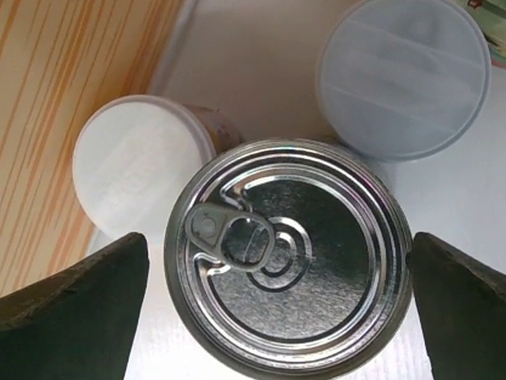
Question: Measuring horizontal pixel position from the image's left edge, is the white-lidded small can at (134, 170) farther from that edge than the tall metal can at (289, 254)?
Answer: no

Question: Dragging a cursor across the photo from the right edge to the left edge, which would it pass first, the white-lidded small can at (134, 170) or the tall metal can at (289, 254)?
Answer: the tall metal can

